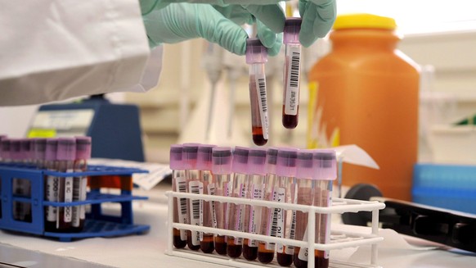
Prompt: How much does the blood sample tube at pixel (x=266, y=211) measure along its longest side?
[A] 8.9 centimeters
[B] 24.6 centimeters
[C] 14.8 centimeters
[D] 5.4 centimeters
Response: A

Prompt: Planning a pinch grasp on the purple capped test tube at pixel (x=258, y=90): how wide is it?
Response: 1.3 centimeters

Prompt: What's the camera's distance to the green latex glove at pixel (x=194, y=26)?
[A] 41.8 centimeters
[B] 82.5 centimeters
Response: B

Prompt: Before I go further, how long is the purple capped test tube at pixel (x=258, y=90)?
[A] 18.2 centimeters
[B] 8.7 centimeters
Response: B

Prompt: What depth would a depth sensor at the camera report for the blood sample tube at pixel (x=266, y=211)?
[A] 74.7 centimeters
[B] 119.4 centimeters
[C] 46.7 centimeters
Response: A

